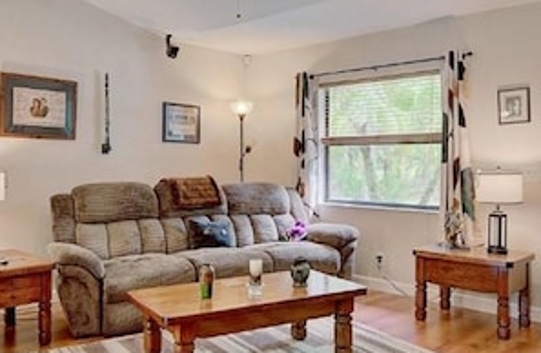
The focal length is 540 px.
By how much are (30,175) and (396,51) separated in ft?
11.1

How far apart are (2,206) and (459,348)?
3435mm

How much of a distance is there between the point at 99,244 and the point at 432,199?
9.48 ft

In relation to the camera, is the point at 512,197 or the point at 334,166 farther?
the point at 334,166

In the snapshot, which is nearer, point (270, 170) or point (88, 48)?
point (88, 48)

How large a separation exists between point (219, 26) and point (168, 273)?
2.38 metres

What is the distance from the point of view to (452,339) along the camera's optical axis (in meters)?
3.81

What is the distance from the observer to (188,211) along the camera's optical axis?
15.4 feet

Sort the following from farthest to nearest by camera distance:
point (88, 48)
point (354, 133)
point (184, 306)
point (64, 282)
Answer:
point (354, 133) > point (88, 48) > point (64, 282) > point (184, 306)

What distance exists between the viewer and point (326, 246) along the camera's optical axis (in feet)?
16.1

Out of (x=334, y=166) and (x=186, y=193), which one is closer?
(x=186, y=193)

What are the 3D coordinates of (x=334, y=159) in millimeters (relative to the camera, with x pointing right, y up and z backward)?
(628, 185, -5607)

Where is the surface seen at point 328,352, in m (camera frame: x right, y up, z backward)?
(0.34, -1.08, -3.43)

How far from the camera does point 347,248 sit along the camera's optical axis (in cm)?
494

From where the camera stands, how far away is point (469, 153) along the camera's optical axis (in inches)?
181

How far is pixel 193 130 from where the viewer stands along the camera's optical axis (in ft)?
18.2

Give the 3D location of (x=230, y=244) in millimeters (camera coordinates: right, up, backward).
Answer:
(-365, -585, -4671)

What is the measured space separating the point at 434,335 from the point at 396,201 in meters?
1.56

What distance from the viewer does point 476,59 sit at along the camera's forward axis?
4547 millimetres

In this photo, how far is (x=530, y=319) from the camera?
4324 mm

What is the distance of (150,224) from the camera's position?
14.6ft

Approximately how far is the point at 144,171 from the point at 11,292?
6.54 feet

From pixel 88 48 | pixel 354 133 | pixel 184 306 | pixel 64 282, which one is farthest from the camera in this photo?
pixel 354 133
